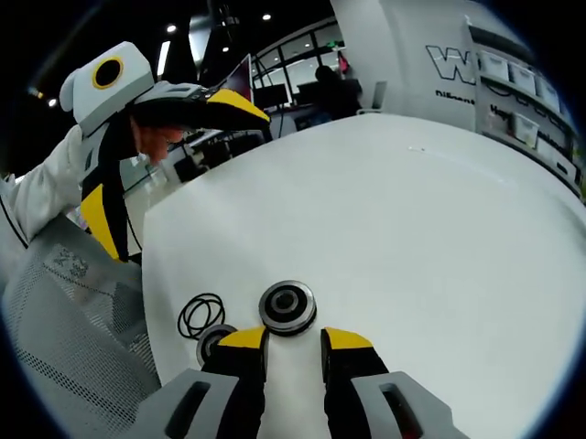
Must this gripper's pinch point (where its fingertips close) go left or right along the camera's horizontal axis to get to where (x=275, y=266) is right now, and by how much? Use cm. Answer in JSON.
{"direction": "left", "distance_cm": 2.4}

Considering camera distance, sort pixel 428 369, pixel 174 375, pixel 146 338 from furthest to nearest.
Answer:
1. pixel 146 338
2. pixel 174 375
3. pixel 428 369

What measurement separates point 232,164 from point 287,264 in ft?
1.42

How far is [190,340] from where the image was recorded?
0.450ft

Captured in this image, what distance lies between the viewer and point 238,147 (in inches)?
79.79

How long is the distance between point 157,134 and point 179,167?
3.02 meters

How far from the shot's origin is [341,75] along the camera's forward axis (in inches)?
65.24

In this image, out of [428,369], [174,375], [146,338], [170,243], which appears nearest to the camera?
[428,369]

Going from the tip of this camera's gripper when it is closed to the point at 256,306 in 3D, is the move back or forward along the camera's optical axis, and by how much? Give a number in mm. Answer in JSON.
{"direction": "forward", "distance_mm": 31}

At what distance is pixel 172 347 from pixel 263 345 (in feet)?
0.40

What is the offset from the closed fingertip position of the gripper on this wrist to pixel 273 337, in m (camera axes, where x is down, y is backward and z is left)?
(0.018, -0.007, 0.021)

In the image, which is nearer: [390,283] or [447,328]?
[447,328]

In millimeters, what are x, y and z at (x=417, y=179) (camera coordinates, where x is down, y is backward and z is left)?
(-84, -255, -194)

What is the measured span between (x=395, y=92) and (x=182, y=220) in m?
2.03

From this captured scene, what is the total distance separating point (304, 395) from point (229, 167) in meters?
0.52

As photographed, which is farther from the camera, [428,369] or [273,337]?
[273,337]

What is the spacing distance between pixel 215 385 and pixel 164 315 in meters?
0.17

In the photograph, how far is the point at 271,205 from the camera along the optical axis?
278 mm

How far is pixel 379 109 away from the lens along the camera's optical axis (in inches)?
60.94

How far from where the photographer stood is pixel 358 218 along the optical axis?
0.22m

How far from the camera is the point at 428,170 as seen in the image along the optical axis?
27.3 cm

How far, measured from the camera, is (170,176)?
2.56m

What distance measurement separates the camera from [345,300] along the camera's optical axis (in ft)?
0.47

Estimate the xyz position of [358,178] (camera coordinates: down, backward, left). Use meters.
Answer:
(-0.085, -0.287, -0.099)

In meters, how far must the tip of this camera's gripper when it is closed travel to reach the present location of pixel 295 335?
0.01

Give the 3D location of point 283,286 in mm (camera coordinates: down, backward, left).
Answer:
(42, -145, 9)

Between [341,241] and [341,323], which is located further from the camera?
[341,241]
